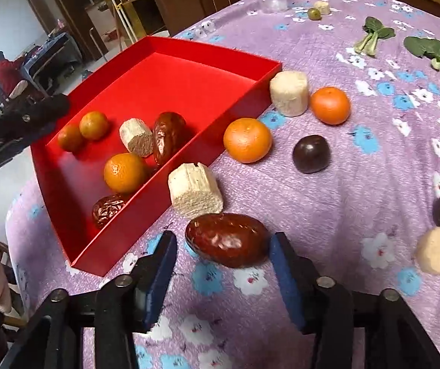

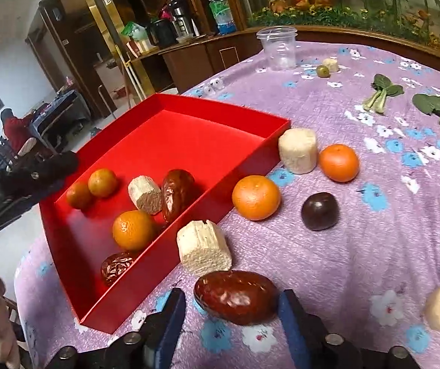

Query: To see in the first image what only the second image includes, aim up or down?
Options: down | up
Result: up
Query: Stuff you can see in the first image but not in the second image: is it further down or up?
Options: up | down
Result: down
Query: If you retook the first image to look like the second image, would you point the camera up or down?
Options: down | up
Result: up
